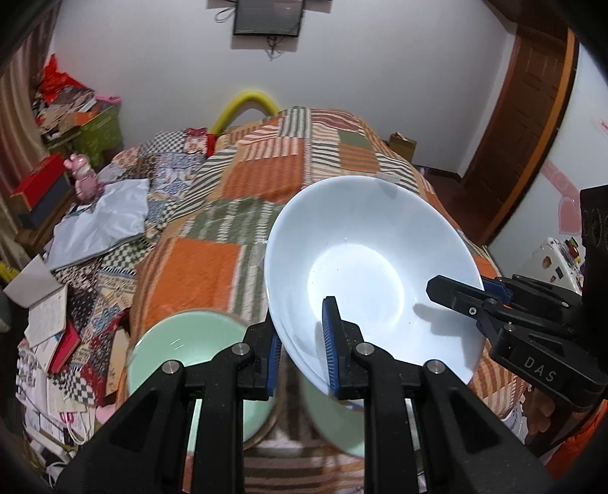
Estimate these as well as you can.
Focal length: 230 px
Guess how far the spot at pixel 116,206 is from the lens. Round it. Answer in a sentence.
From the lens, the spot at pixel 116,206 is about 57cm away.
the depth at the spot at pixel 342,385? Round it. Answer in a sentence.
The spot at pixel 342,385 sits 6cm from the camera.
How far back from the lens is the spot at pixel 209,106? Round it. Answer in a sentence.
The range from the camera to the spot at pixel 209,106 is 128cm.
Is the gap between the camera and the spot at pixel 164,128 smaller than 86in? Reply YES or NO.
YES.
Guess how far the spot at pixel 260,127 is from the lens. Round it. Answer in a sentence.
Along the camera's viewing axis, the spot at pixel 260,127 is 68cm out.
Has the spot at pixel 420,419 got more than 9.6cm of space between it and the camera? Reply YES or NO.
NO.
